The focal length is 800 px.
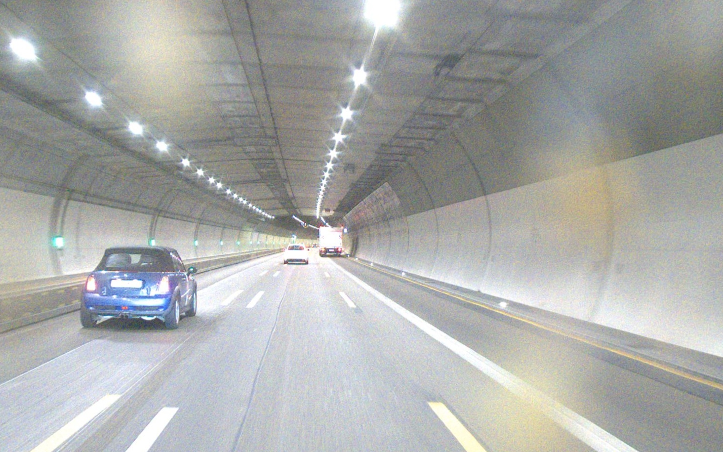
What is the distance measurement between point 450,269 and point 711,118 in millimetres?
20221

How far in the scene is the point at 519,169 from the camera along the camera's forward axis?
2133cm

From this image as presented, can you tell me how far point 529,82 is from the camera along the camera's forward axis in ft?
56.5

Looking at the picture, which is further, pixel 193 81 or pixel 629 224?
pixel 193 81

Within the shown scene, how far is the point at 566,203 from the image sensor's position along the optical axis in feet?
60.3

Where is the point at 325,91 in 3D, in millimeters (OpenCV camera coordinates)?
(-922, -3293, 20597)

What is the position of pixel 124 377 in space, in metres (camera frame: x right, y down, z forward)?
(-2.73, 1.66, 9.04)

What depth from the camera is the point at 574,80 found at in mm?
15278

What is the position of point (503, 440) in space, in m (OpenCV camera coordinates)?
(1.13, 1.64, 6.40)

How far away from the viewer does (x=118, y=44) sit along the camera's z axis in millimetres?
15529

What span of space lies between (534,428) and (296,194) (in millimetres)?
58991

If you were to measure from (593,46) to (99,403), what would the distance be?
10052 mm

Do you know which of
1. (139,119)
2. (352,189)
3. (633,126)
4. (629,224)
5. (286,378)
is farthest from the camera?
(352,189)

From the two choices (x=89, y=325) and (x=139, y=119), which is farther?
(x=139, y=119)

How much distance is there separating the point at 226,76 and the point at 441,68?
5329 millimetres

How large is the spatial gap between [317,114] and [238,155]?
487 inches

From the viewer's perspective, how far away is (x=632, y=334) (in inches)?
518

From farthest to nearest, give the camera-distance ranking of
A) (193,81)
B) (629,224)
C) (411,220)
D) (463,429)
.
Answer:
(411,220) → (193,81) → (629,224) → (463,429)

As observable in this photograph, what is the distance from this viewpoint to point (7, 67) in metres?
16.5

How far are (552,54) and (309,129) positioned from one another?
13323 millimetres

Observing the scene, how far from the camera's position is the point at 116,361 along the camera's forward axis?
33.1 ft

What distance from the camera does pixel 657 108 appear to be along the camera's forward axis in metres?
13.0

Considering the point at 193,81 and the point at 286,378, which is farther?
the point at 193,81
